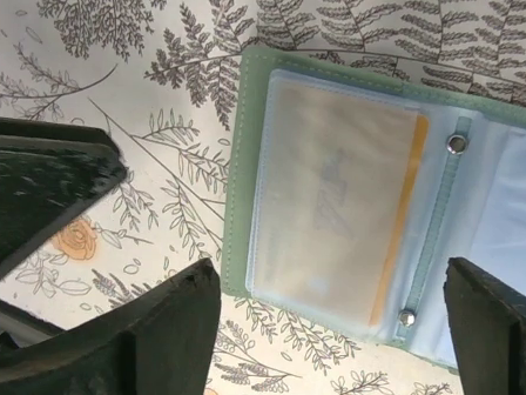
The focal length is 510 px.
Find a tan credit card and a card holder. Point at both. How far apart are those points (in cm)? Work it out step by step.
Tan credit card: pixel (345, 140), depth ≈ 18.1 cm
Card holder: pixel (397, 175), depth ≈ 17.8 cm
Difference in the image plane ≈ 2.2 cm
Depth difference = 18.1 − 17.8 = 0.3 cm
Total distance = √(difference in the image plane² + depth difference²) = √(2.2² + 0.3²) = 2.2 cm
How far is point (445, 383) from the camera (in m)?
0.21
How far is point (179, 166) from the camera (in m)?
0.21
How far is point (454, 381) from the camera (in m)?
0.20
